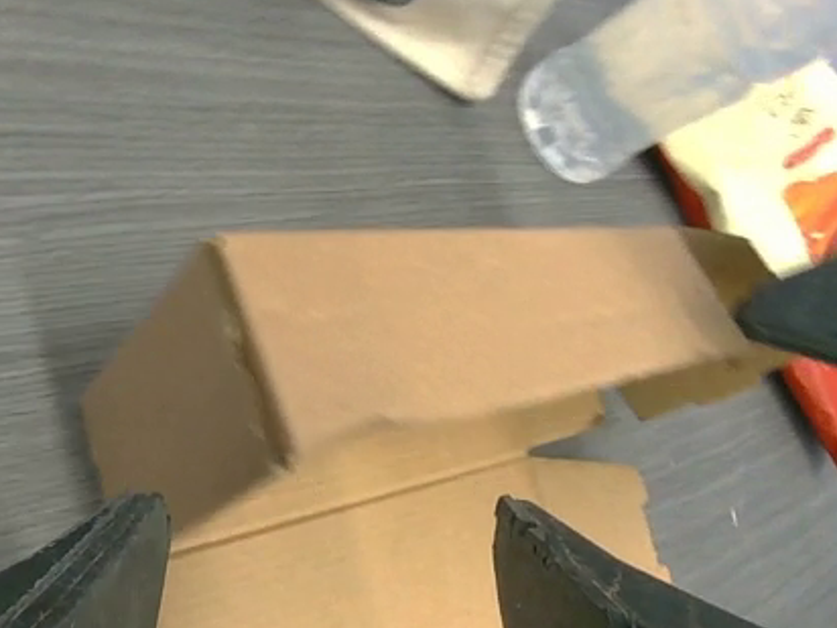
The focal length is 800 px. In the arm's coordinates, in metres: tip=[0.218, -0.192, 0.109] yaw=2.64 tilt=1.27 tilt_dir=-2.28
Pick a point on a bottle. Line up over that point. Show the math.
Bottle: at (766, 1)
Where the gripper would land: (139, 576)
Offset right in the picture ~ 0.182 m
Offset up in the picture ~ 0.216 m
Picture right, in the arm's axes = (cos(yaw), sin(yaw)) = (cos(2.64), sin(2.64)) = (-0.877, 0.481)
Picture up, in the arm's axes = (-sin(yaw), cos(yaw)) = (-0.481, -0.877)
Move = offset right * picture right + offset up * picture up = 0.182 * (-0.877, 0.481) + 0.216 * (-0.481, -0.877) = (-0.264, -0.102) m
Goal = tip + move = (0.218, -0.192) + (-0.264, -0.102) = (-0.046, -0.294) m
Distance to move = sqrt((-0.264)**2 + (-0.102)**2) = 0.283 m
Lined up to begin with (within 0.02 m)? 0.283 >= 0.02, so no
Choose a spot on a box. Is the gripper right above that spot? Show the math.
Box: at (330, 401)
Where the gripper would land: (139, 576)
Offset right in the picture ~ 0.001 m
Offset up in the picture ~ 0.023 m
Picture right, in the arm's axes = (cos(yaw), sin(yaw)) = (cos(2.64), sin(2.64)) = (-0.877, 0.481)
Picture up, in the arm's axes = (-sin(yaw), cos(yaw)) = (-0.481, -0.877)
Move = offset right * picture right + offset up * picture up = 0.001 * (-0.877, 0.481) + 0.023 * (-0.481, -0.877) = (-0.012, -0.020) m
Goal = tip + move = (0.218, -0.192) + (-0.012, -0.020) = (0.206, -0.212) m
Distance to move = sqrt((-0.012)**2 + (-0.020)**2) = 0.023 m
Lined up (within 0.02 m)? 0.023 >= 0.02, so no
